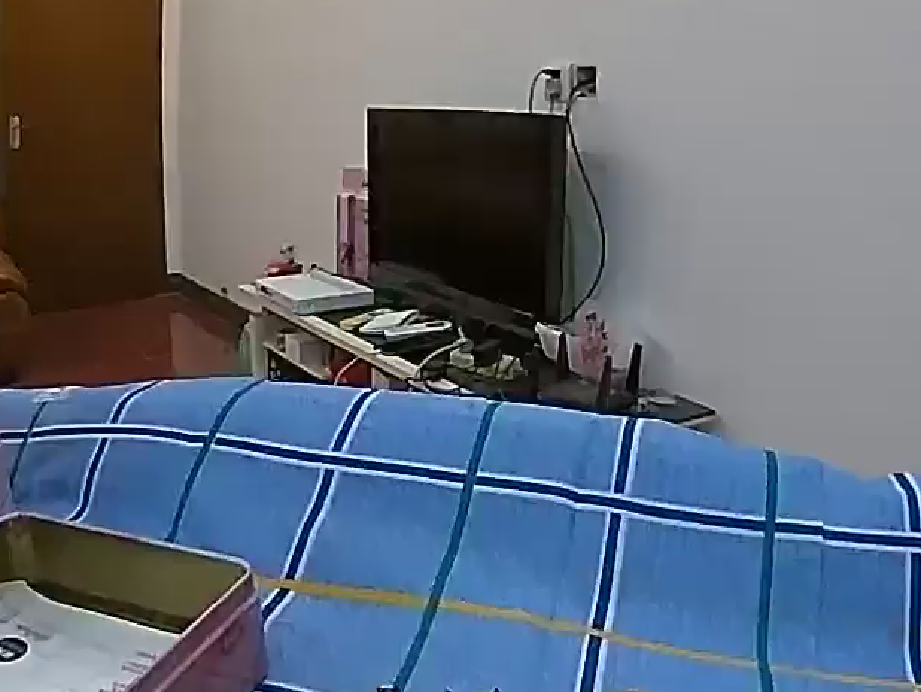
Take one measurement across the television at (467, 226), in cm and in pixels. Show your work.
True span ≈ 47.4 cm
Edges: (467, 111), (467, 315)
Span in pixels = 315 − 111 = 204 px
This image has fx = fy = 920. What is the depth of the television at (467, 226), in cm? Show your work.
Depth = focal length × true span / span in pixels = 920 × 47.4 / 204 = 213.8 cm
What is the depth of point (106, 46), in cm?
371.2
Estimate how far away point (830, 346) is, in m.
1.495
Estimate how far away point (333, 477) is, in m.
0.481
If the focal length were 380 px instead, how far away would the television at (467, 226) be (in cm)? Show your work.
Depth = focal length × true span / span in pixels = 380 × 47.4 / 204 = 88.3 cm
